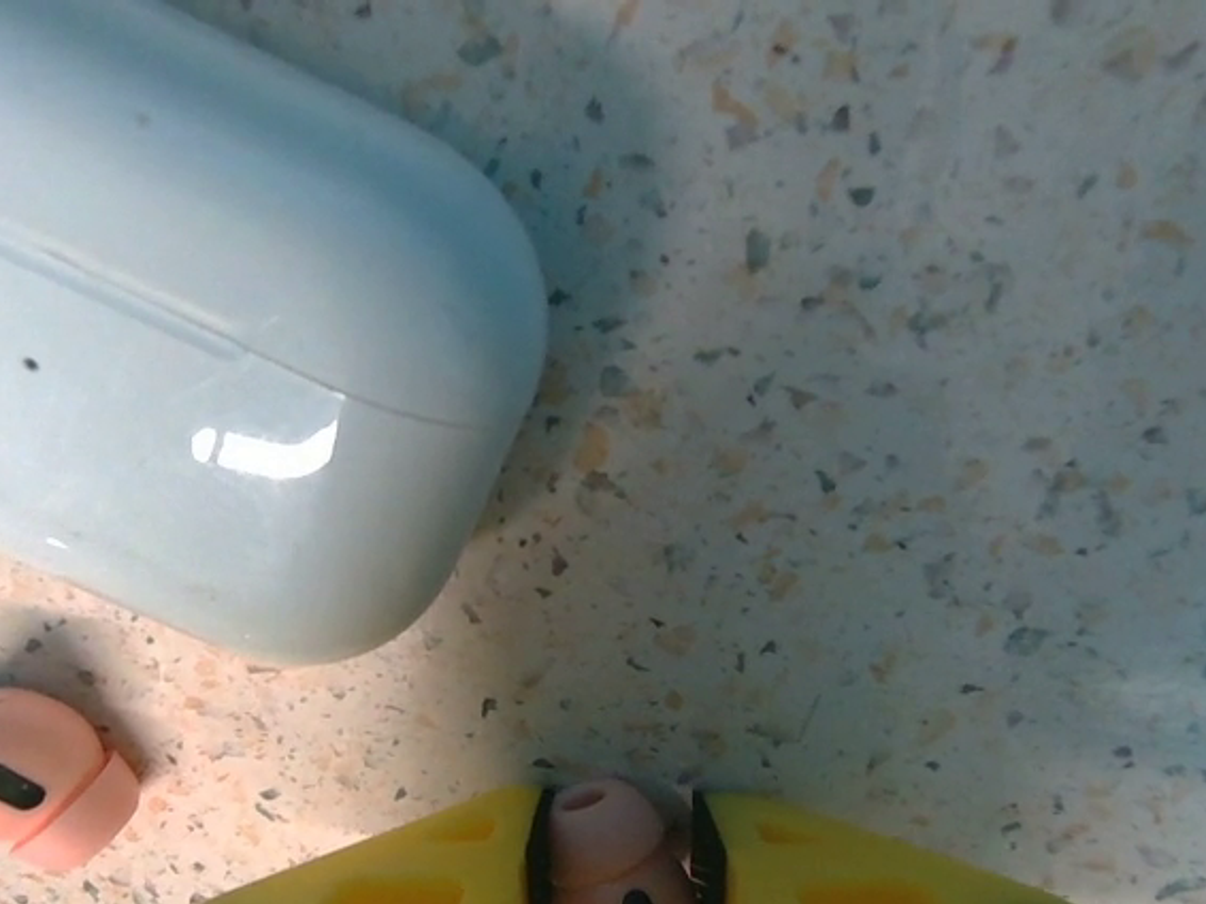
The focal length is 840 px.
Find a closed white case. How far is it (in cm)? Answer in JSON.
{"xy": [205, 320], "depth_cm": 5.2}
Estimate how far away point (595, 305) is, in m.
0.07
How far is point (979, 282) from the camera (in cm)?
6.6
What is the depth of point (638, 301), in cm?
6.9
